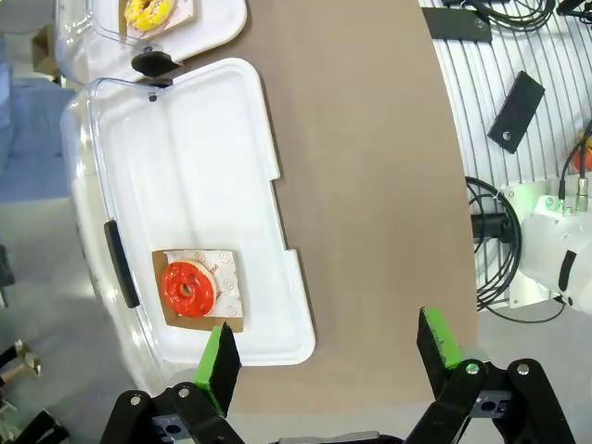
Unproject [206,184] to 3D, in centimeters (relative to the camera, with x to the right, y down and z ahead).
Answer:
(-13.2, -5.6, 48.4)

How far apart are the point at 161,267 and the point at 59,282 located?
6.222 ft

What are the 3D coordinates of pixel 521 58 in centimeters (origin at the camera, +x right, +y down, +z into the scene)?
(42.2, -30.6, 47.4)

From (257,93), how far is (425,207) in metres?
0.272

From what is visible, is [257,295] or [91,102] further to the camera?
[257,295]

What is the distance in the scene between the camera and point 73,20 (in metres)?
0.286

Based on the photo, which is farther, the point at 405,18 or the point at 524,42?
the point at 524,42

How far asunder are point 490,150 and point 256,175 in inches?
16.24

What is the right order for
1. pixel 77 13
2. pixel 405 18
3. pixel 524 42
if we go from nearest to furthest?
pixel 77 13, pixel 405 18, pixel 524 42

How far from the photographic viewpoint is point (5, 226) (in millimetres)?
1877

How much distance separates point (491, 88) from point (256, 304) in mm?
553

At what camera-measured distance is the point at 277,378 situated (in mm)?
527

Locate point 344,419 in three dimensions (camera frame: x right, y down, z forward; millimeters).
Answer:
(87, 350, 523)

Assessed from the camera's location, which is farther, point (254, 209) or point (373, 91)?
point (254, 209)

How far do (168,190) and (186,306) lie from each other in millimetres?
183

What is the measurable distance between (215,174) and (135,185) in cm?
15.1

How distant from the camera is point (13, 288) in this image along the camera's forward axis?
78.93 inches

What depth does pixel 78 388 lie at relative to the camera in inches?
80.91

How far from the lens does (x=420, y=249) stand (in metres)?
0.443

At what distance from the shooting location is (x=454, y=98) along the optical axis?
0.523 meters

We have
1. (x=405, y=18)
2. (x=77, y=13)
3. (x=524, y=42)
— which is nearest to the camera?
(x=77, y=13)

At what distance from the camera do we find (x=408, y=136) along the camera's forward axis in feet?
1.376

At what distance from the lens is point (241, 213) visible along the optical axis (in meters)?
0.480
